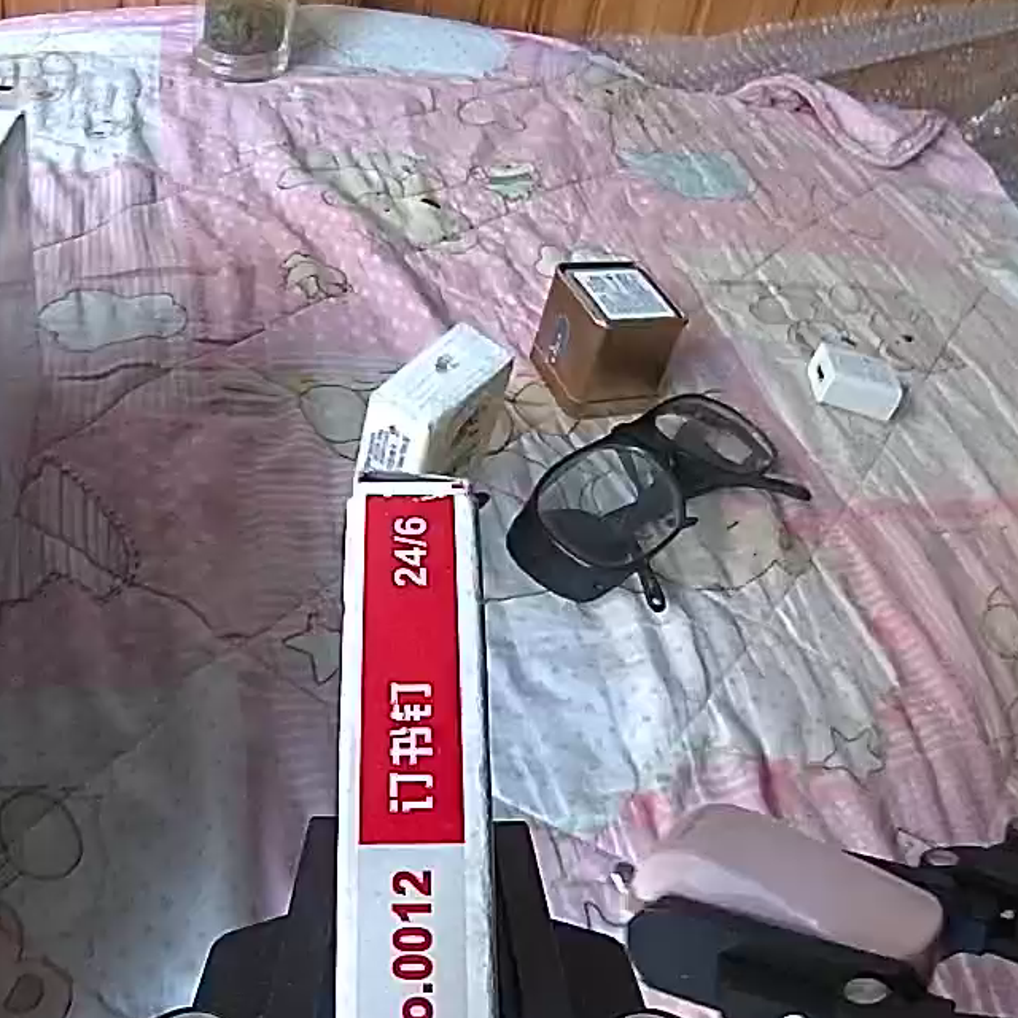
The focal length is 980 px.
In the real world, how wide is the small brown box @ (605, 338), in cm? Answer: approximately 5.8 centimetres
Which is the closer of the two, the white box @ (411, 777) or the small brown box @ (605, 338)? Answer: the white box
